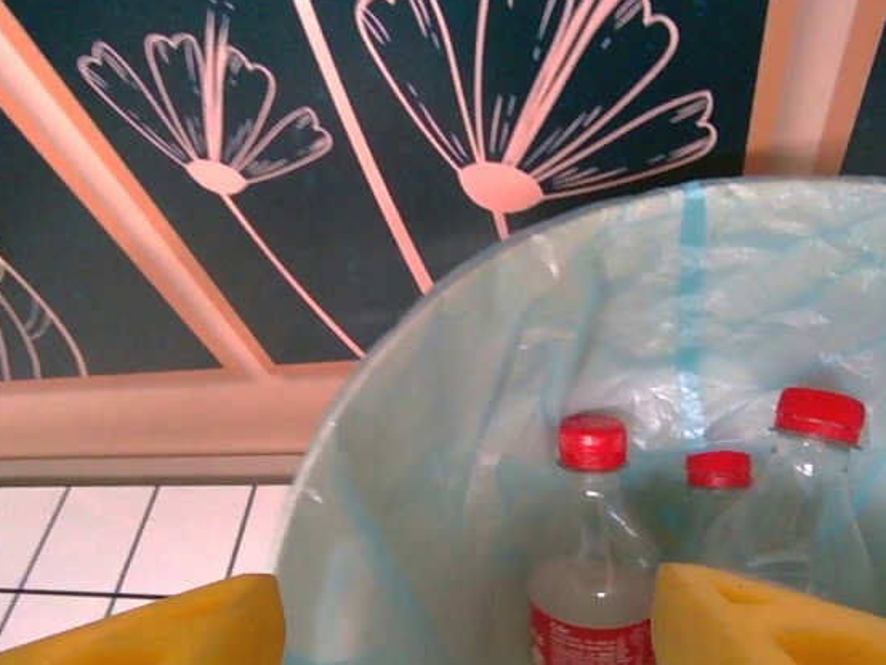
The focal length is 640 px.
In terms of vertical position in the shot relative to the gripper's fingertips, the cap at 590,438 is further up.
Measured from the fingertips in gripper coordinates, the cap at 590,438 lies 5.6 cm to the right, 7.3 cm down and 15.8 cm forward.
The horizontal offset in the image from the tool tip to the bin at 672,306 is 8.1 cm to the right.
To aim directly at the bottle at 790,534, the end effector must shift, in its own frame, down.
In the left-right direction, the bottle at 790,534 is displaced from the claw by 13.6 cm to the right.
